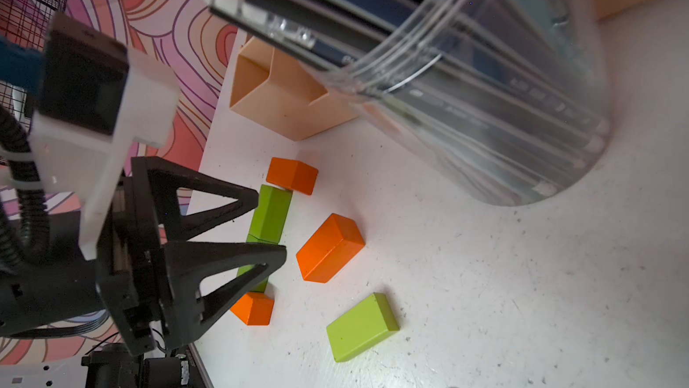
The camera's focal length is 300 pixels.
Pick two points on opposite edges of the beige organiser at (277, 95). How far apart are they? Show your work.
Actual size ≈ 13.1 cm
Edges: (236, 70), (340, 123)
Size in pixels = √((340 - 236)² + (123 - 70)²) = 117 px
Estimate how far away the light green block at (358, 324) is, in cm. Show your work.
Actual size ≈ 3.2 cm
Edges: (349, 311), (372, 346)
Size in pixels = √((372 - 349)² + (346 - 311)²) = 42 px
Distance = focal length · actual size / size in pixels = 300 · 3.2 / 42 = 22.9 cm
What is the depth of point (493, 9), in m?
0.082
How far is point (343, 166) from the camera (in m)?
0.307
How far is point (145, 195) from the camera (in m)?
0.175
